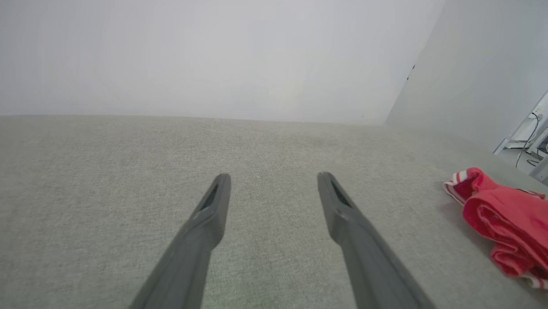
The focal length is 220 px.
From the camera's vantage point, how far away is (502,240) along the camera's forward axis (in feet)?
0.677

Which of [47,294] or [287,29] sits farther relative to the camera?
[287,29]

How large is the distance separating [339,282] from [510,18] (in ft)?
3.433

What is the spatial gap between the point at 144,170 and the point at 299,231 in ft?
0.553

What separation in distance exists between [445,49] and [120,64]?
88.5 centimetres

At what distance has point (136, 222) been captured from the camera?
17.9 centimetres

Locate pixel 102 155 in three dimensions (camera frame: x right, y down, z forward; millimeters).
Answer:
(-190, 1, 239)

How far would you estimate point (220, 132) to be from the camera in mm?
316

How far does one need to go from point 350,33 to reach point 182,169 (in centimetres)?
51.7

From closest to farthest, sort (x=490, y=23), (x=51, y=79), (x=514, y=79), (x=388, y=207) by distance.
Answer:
(x=388, y=207) → (x=51, y=79) → (x=490, y=23) → (x=514, y=79)

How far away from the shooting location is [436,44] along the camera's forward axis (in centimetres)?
63.1

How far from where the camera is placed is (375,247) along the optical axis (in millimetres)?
66

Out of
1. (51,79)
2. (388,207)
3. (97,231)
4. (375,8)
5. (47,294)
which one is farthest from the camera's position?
(375,8)

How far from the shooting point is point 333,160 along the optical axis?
0.301m

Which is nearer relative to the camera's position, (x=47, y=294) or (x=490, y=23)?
(x=47, y=294)

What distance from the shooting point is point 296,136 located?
343 mm

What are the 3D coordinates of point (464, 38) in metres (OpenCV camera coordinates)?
(0.605, -0.366, 0.648)

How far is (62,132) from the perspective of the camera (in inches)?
10.48

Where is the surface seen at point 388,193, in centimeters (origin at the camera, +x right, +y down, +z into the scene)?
(13.7, 4.6, 26.1)

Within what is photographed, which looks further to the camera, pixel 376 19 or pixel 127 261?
pixel 376 19

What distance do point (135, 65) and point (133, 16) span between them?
89 mm

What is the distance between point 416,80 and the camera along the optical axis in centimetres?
68.8

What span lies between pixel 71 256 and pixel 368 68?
0.685 m
